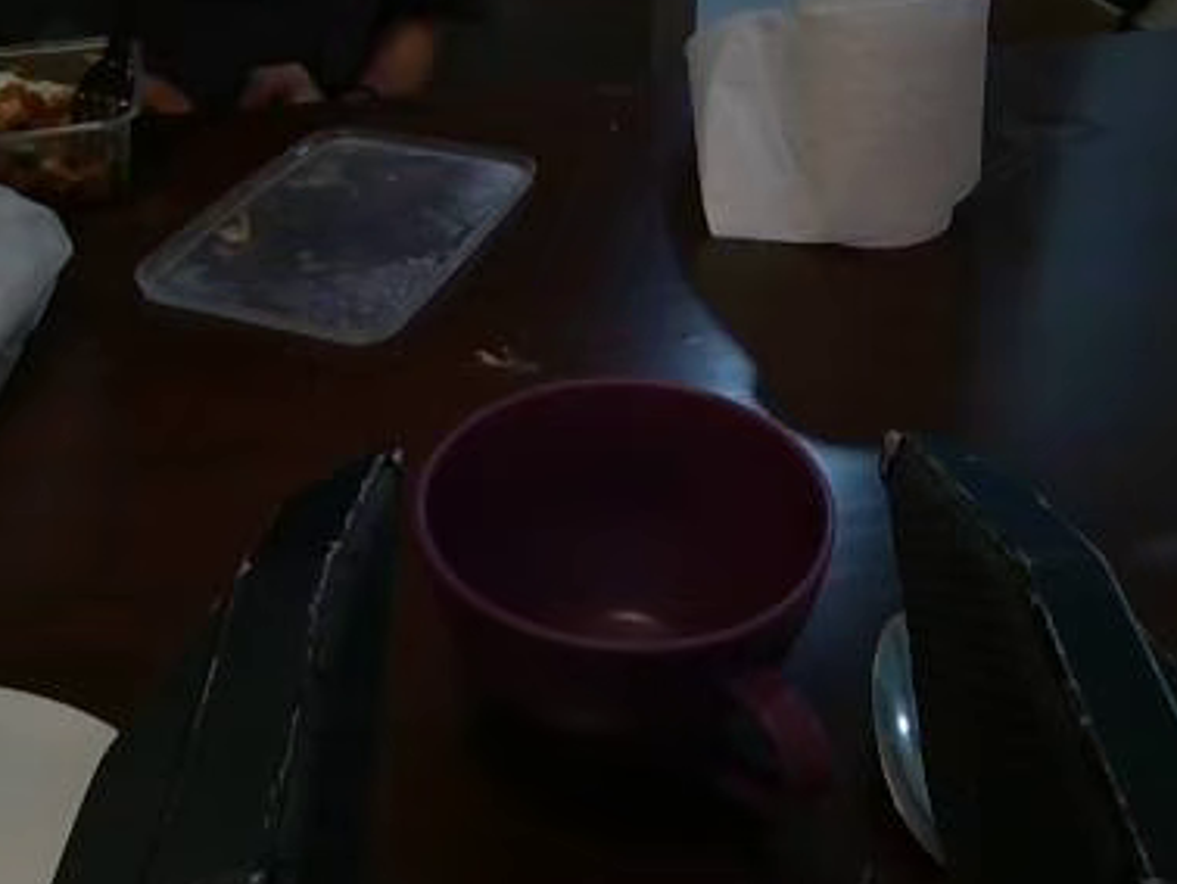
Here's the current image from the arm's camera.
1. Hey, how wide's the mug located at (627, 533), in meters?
0.079 meters
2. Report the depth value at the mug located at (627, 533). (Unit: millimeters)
325 millimeters
